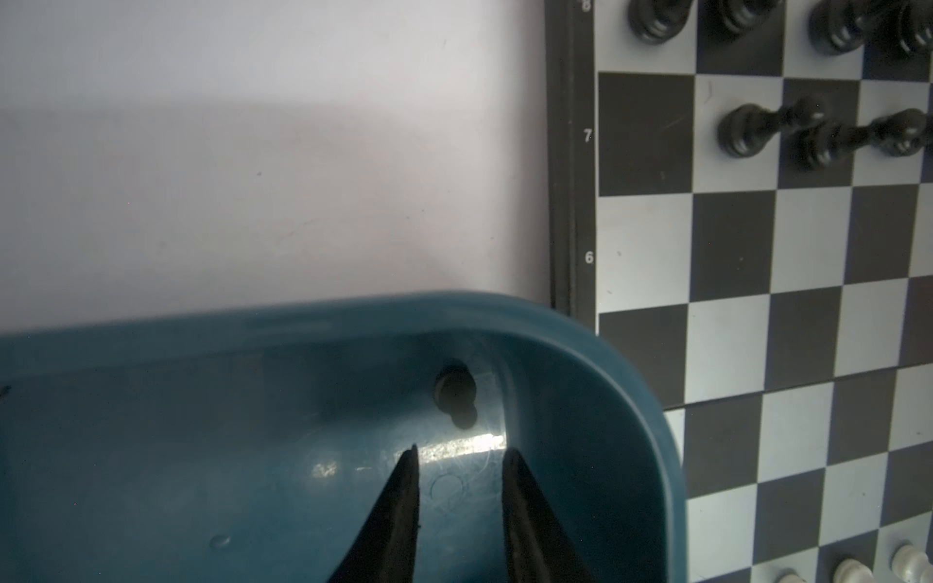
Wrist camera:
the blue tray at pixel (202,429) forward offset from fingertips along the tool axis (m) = 0.015
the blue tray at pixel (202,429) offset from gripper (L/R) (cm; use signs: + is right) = -8.3
